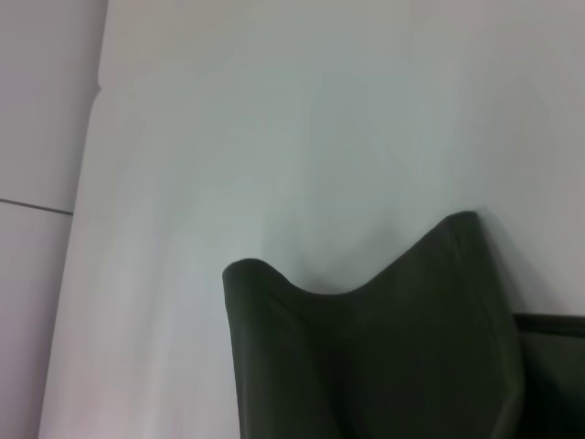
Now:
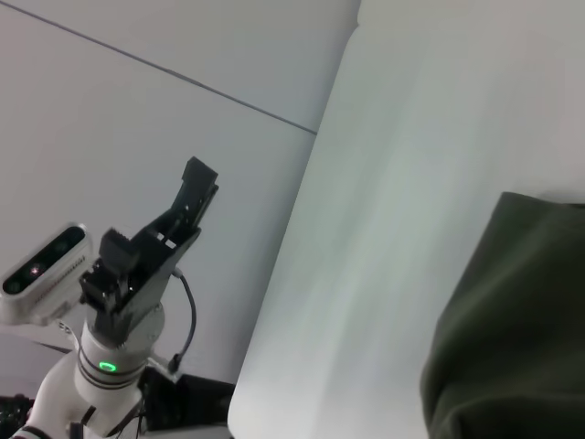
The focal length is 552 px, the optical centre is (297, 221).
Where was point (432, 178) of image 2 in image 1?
[217, 274]
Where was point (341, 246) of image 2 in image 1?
[124, 360]
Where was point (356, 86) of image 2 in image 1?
[112, 158]
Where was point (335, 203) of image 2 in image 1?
[110, 304]
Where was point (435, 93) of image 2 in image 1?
[203, 170]
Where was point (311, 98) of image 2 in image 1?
[62, 173]
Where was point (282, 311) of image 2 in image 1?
out of view
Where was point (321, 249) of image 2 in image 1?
[101, 364]
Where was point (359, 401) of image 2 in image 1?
out of view
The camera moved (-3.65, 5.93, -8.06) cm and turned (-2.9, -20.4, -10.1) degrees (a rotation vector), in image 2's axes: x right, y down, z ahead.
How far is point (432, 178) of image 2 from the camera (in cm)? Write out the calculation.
In image 1: (217, 274)
Lens distortion: small
Without the rotation = (217, 274) rotated by (2.9, 20.4, 10.1) degrees = (409, 249)
Shift in y = 249 - 178 = 71 px
Pixels from centre = 249 - 221 = 28 px
Depth = (focal length * move down - pixels from centre * move ahead) / shift = (552 * 5.93 - 28 * (-8.06)) / 71 = (3273.36 - (-225.68)) / 71 = 3499.04 / 71 = 49.3 cm
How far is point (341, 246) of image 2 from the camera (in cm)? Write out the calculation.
In image 1: (124, 360)
Lens distortion: small
Without the rotation = (124, 360) rotated by (2.9, 20.4, 10.1) degrees = (308, 311)
Shift in y = 311 - 246 = 65 px
Pixels from centre = 311 - 221 = 90 px
Depth = (focal length * move down - pixels from centre * move ahead) / shift = (552 * 5.93 - 90 * (-8.06)) / 65 = (3273.36 - (-725.4)) / 65 = 3998.76 / 65 = 61.5 cm
